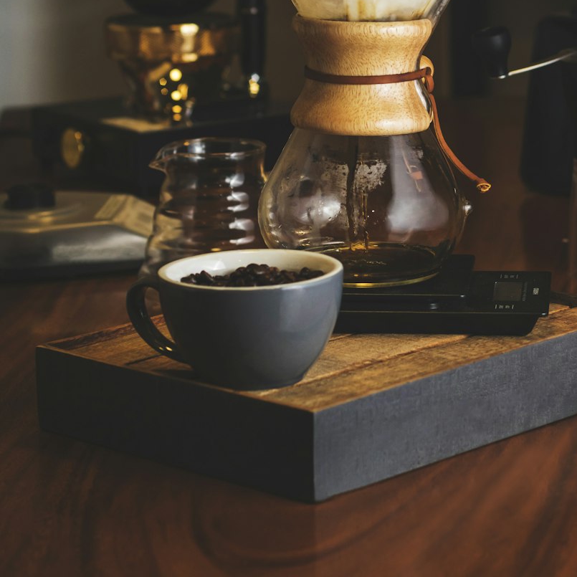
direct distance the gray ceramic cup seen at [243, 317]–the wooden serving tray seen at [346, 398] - 73 mm
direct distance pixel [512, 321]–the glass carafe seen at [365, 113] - 154 mm
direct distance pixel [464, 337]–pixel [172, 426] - 187 mm
